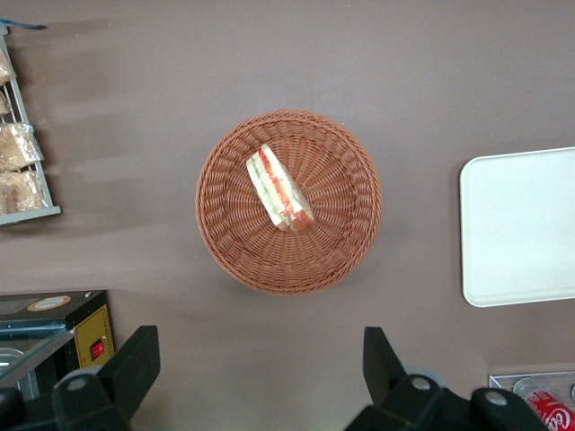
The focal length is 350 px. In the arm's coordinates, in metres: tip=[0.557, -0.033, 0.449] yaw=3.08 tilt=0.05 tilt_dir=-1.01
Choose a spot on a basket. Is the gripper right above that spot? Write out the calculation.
Basket: at (342, 180)
Spot straight below the gripper: (286, 228)
Gap right in the picture: about 0.090 m
Gap up in the picture: about 0.064 m
Picture right, in the arm's axes = (cos(yaw), sin(yaw)) = (cos(3.08), sin(3.08)) = (-0.998, 0.062)
Picture up, in the arm's axes = (-sin(yaw), cos(yaw)) = (-0.062, -0.998)
Move = gap right * picture right + gap up * picture up = 0.090 * (-0.998, 0.062) + 0.064 * (-0.062, -0.998) = (-0.094, -0.058) m
Target = tip + move = (0.557, -0.033) + (-0.094, -0.058) = (0.463, -0.091) m
Distance to move = sqrt((-0.094)^2 + (-0.058)^2) = 0.110 m
Lined up (within 0.02 m)? 0.110 >= 0.02, so no
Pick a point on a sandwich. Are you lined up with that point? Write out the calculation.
Sandwich: at (279, 191)
Spot straight below the gripper: (286, 228)
Gap right in the picture: about -0.009 m
Gap up in the picture: about 0.051 m
Picture right, in the arm's axes = (cos(yaw), sin(yaw)) = (cos(3.08), sin(3.08)) = (-0.998, 0.062)
Picture up, in the arm's axes = (-sin(yaw), cos(yaw)) = (-0.062, -0.998)
Move = gap right * picture right + gap up * picture up = -0.009 * (-0.998, 0.062) + 0.051 * (-0.062, -0.998) = (0.006, -0.051) m
Target = tip + move = (0.557, -0.033) + (0.006, -0.051) = (0.563, -0.084) m
Distance to move = sqrt(0.006^2 + (-0.051)^2) = 0.051 m
Lined up (within 0.02 m)? 0.051 >= 0.02, so no
